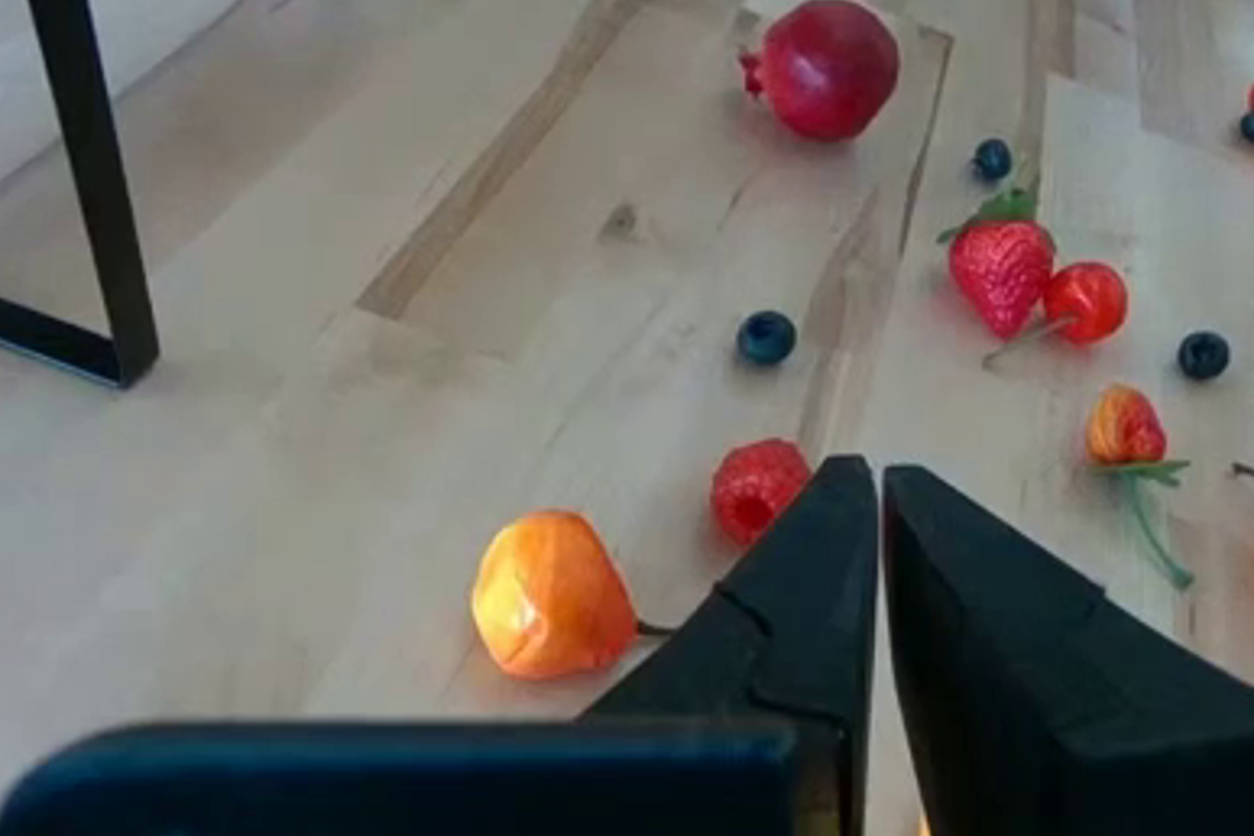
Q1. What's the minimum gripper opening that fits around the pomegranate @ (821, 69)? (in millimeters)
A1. About 49 mm.

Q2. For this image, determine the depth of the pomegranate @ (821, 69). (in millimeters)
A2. About 361 mm.

